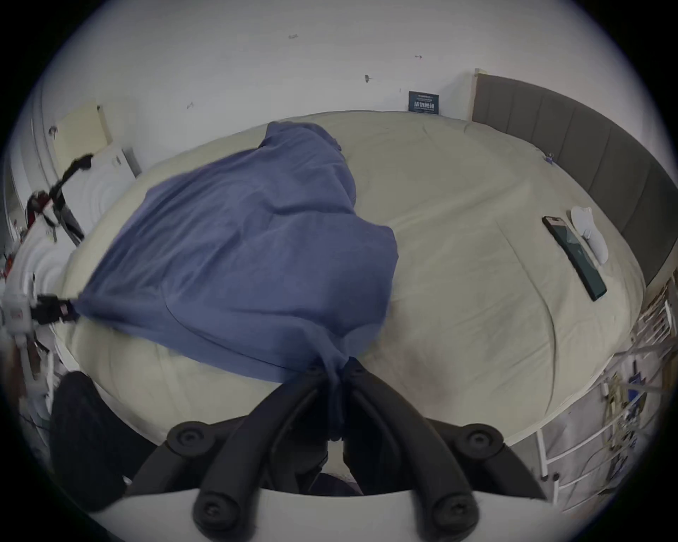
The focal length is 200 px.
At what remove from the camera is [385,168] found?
0.29 metres

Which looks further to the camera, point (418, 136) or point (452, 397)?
point (418, 136)

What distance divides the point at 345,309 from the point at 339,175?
0.577 ft

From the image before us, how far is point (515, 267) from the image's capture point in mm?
164

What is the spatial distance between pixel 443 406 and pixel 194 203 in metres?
0.39

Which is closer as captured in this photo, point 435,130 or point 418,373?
point 418,373

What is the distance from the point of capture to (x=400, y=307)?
154mm

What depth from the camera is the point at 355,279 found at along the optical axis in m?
0.14

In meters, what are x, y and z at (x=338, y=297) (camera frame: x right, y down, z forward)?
(0.000, 0.018, 0.134)

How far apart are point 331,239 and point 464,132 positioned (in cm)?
66.8

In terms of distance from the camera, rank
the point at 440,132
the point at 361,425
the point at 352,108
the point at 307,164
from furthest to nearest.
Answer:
1. the point at 352,108
2. the point at 440,132
3. the point at 307,164
4. the point at 361,425

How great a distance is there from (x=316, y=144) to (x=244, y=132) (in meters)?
0.71

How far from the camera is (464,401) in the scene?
104 mm

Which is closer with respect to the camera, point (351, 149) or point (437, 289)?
point (437, 289)

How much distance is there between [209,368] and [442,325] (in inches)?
7.67

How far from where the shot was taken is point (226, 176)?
278 mm

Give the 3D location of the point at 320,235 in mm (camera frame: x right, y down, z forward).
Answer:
(-16, -30, 166)

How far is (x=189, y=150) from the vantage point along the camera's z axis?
0.74 m

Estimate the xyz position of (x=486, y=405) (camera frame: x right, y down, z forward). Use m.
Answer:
(0.106, 0.097, 0.098)

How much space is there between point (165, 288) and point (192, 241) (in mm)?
65

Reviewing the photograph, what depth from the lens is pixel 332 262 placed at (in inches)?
5.80

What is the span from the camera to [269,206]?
8.42 inches

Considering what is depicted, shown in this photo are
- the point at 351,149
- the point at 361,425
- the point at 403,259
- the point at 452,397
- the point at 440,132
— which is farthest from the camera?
the point at 440,132
